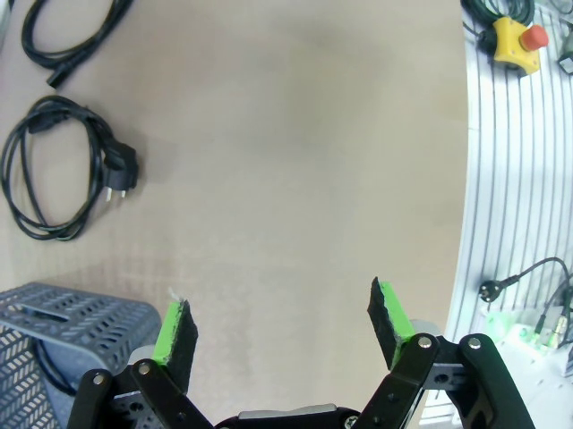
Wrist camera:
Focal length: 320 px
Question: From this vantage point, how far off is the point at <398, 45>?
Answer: Around 28.1 centimeters

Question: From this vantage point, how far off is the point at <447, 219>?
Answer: Around 30.1 centimeters

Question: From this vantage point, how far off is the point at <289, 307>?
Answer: Around 31.1 centimeters

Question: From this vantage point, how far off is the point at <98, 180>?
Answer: Around 28.6 centimeters

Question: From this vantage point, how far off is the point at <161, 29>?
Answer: Around 27.9 centimeters

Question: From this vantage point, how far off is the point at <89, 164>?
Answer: Around 29.5 centimeters

